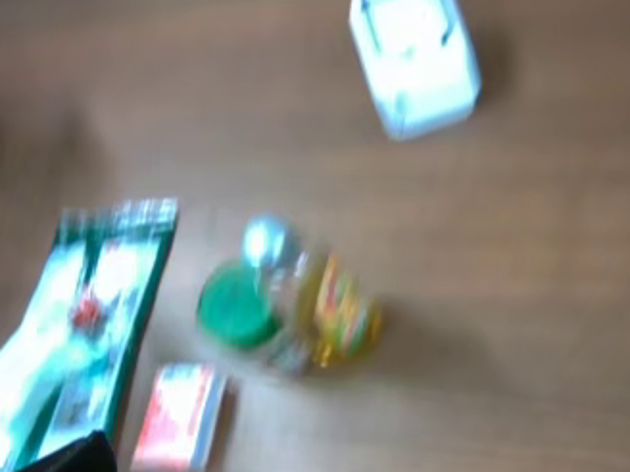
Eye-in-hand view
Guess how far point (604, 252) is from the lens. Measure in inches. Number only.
18.3
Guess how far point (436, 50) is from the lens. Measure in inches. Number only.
21.6
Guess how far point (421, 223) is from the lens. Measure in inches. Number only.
21.4
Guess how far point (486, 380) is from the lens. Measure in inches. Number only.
17.8
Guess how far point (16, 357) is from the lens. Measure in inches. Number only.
22.8
